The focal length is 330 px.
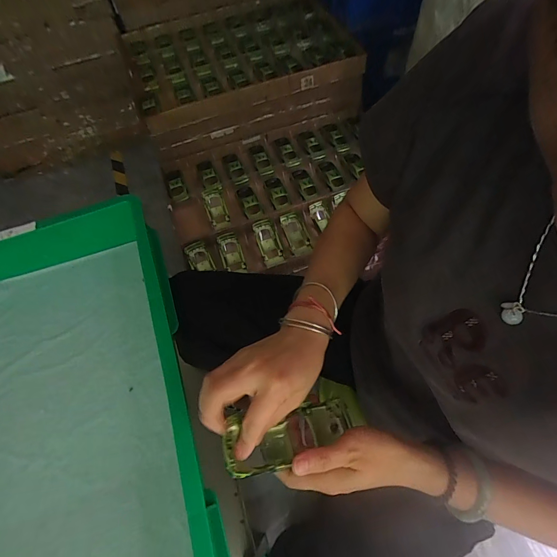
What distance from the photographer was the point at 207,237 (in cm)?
80.5

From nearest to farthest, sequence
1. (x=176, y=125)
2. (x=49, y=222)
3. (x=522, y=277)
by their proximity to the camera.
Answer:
(x=522, y=277) < (x=49, y=222) < (x=176, y=125)

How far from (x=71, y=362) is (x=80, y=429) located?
86 mm

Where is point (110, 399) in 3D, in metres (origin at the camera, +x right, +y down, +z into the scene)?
(-0.199, 0.144, 0.386)

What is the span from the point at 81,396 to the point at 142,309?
122 mm

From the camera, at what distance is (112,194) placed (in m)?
1.31

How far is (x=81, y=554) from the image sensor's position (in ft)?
1.04

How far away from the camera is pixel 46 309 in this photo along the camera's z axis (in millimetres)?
447

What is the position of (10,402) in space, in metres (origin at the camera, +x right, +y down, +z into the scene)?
(-0.321, 0.148, 0.391)

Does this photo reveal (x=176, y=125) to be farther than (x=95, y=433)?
Yes

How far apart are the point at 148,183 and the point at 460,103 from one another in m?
1.21

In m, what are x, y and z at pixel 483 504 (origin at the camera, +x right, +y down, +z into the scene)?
(0.180, 0.198, 0.286)

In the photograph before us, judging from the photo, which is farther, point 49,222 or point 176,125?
point 176,125

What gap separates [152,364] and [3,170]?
142.9 centimetres

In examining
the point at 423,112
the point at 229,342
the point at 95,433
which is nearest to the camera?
the point at 423,112

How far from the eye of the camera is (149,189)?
126.3 cm

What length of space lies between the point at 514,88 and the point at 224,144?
2.832 feet

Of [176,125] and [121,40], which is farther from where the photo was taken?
[121,40]

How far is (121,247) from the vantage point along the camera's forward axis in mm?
483

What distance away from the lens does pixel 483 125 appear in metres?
0.21

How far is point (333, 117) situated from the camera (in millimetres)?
974

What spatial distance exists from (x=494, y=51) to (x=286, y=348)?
26.2 cm

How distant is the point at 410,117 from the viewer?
26.8 centimetres
